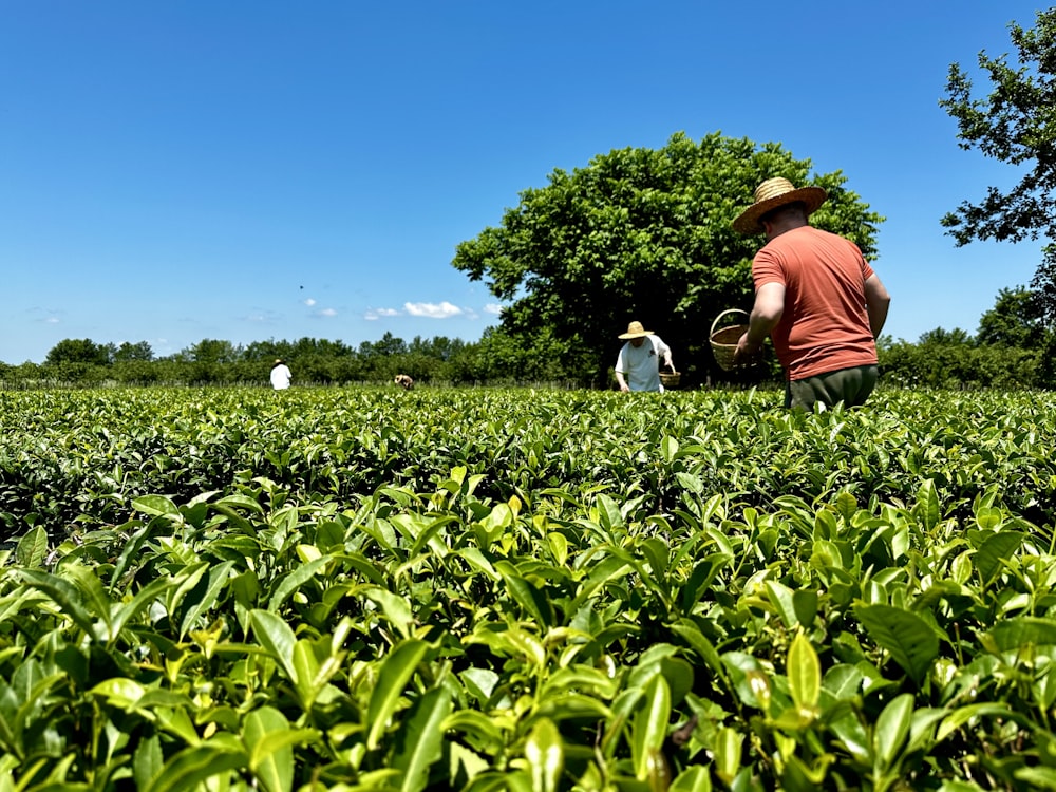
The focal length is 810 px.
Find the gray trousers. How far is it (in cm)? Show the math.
Position in the image: (832, 388)
Opposite edges: (785, 397), (879, 375)
Size in the image = sqrt((879 - 785)^2 + (397 - 375)^2) = 97 px
Real size ≈ 37.2 cm
Depth = focal length * real size / size in the image = 810 * 37.2 / 97 = 310.6 cm
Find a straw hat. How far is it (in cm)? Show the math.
Position in the image: (775, 200)
Opposite edges: (733, 222), (819, 187)
Size in the image = sqrt((819 - 733)^2 + (222 - 187)^2) = 93 px
Real size ≈ 37.7 cm
Depth = focal length * real size / size in the image = 810 * 37.7 / 93 = 328.4 cm
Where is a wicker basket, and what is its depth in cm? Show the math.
Position in the image: (727, 339)
Opposite edges: (721, 368), (733, 308)
Size in the image = sqrt((733 - 721)^2 + (368 - 308)^2) = 61 px
Real size ≈ 28.4 cm
Depth = focal length * real size / size in the image = 810 * 28.4 / 61 = 377.1 cm
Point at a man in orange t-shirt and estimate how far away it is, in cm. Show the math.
Position in the image: (811, 299)
Opposite edges: (773, 178), (847, 404)
Size in the image = sqrt((847 - 773)^2 + (404 - 178)^2) = 238 px
Real size ≈ 89.6 cm
Depth = focal length * real size / size in the image = 810 * 89.6 / 238 = 304.9 cm
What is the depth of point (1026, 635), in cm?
113.1
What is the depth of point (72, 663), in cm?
109.4
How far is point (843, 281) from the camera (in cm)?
300.2
